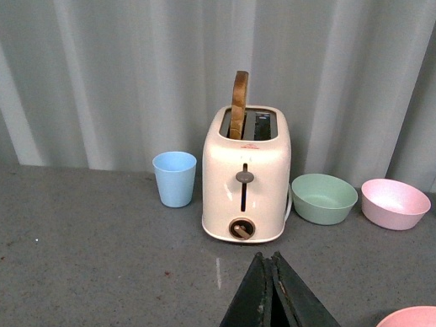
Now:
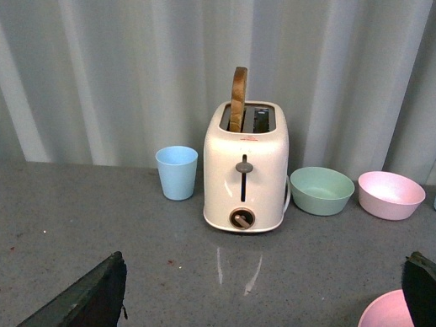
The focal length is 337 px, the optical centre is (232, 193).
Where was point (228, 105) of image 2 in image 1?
[228, 110]
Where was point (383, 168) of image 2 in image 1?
[387, 175]
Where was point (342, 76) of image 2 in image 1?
[346, 80]
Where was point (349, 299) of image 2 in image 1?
[353, 315]
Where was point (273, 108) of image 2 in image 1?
[274, 113]
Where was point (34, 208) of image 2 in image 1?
[27, 215]
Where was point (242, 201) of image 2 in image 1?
[242, 211]
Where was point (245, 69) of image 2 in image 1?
[246, 73]
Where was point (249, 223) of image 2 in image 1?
[249, 234]
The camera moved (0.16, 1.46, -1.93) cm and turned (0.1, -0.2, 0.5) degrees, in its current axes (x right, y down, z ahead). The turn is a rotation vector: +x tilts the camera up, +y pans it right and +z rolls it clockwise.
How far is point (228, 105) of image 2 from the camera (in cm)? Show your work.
Match in image 1: (228, 110)
Lens distortion: small
With the camera's turn undone = (228, 110) rotated by (-0.1, 0.2, -0.5) degrees = (228, 111)
Shift in y = 111 − 105 = 6 px, too small to triangulate
Estimated depth ≈ 61.7 cm
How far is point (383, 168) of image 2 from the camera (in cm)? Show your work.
Match in image 1: (387, 175)
Lens distortion: small
With the camera's turn undone = (387, 175) rotated by (-0.1, 0.2, -0.5) degrees = (388, 174)
Shift in y = 174 − 168 = 6 px, too small to triangulate
Estimated depth ≈ 74.6 cm
